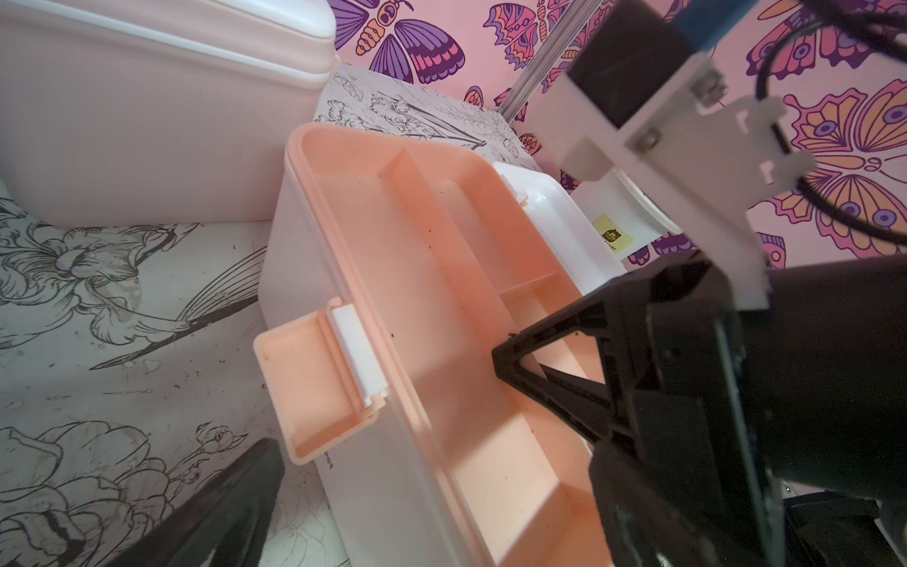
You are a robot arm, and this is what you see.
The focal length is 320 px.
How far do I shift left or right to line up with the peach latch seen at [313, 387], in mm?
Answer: 43 millimetres to the left
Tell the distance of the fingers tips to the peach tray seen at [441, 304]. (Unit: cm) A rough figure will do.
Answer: 10 centimetres
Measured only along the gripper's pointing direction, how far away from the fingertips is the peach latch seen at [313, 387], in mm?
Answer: 19 millimetres
